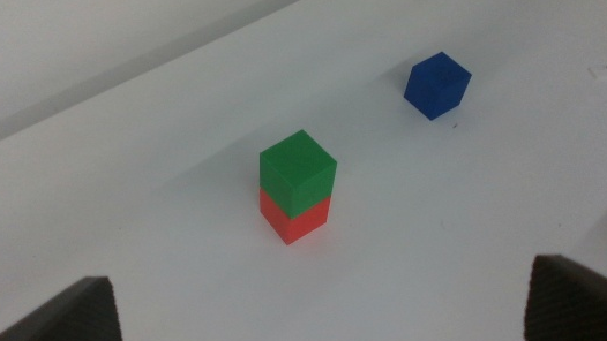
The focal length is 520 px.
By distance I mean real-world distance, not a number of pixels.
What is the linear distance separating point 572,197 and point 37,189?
564mm

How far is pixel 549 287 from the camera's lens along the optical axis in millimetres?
107

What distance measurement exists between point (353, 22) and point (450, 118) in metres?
0.198

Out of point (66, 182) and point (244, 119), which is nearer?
point (66, 182)

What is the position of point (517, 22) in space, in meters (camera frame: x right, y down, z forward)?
(0.296, -0.205, 0.730)

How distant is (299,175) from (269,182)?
0.038m

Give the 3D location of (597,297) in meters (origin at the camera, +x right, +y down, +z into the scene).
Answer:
(0.052, 0.023, 0.092)

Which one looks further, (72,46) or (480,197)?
(72,46)

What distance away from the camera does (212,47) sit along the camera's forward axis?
0.682m

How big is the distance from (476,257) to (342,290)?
5.56 inches

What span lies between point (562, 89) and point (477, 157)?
172 mm

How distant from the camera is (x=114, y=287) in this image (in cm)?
47.5

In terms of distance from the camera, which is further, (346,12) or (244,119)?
(346,12)

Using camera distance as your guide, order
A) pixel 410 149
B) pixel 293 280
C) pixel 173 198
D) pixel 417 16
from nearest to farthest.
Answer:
pixel 293 280 → pixel 173 198 → pixel 410 149 → pixel 417 16

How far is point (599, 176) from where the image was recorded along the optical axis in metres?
0.587

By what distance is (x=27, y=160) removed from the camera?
0.557m

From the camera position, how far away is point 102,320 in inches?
4.36

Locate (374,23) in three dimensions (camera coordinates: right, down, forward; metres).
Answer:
(0.097, -0.200, 0.716)

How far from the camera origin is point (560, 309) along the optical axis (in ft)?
0.340

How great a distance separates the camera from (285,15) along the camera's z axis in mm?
721

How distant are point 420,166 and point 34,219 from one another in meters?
0.402

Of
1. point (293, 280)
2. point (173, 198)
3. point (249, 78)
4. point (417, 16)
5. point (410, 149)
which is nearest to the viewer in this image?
point (293, 280)

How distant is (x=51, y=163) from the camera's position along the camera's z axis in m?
0.556
